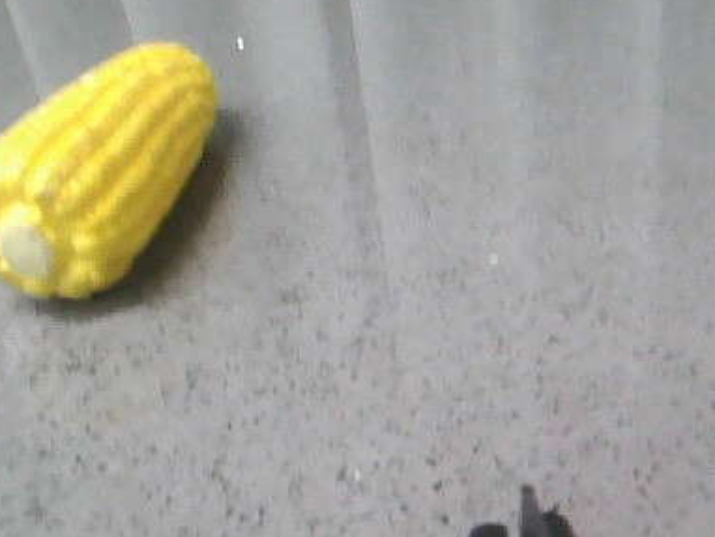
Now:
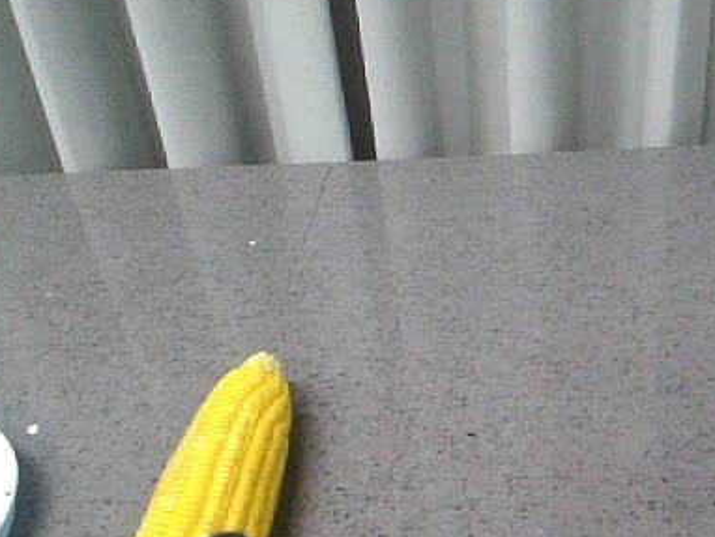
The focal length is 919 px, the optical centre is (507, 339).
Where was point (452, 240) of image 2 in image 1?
[421, 11]
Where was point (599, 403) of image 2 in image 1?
[586, 114]
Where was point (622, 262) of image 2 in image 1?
[613, 20]
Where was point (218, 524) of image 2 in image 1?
[100, 133]
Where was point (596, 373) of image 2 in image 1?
[582, 94]
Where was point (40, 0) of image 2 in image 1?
out of view
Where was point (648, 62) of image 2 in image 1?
out of view
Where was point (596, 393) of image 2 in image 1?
[581, 108]
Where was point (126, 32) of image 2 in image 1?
out of view
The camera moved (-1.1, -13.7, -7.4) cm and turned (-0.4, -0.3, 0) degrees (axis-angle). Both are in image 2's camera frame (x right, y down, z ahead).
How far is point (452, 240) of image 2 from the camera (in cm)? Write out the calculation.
In image 1: (421, 11)
Lens distortion: small
Corrected for the turn = (421, 11) rotated by (0.4, 0.3, 0) degrees = (426, 4)
Parallax in y = 4 - 240 = -236 px
Pixels from centre = 4 - 339 = -335 px
Depth = (focal length * move down - pixels from centre * move ahead) / parallax = (919 * (-13.7) - (-335) * (-7.4)) / (-236) = (-12590.3 - 2479) / (-236) = -15069.3 / (-236) = 63.9 cm
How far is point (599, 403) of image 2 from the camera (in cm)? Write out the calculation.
In image 1: (586, 114)
Lens distortion: small
Corrected for the turn = (586, 114) rotated by (0.4, 0.3, 0) degrees = (591, 107)
Parallax in y = 107 - 403 = -296 px
Pixels from centre = 107 - 339 = -232 px
Depth = (focal length * move down - pixels from centre * move ahead) / parallax = (919 * (-13.7) - (-232) * (-7.4)) / (-296) = (-12590.3 - 1716.8) / (-296) = -14307.1 / (-296) = 48.3 cm
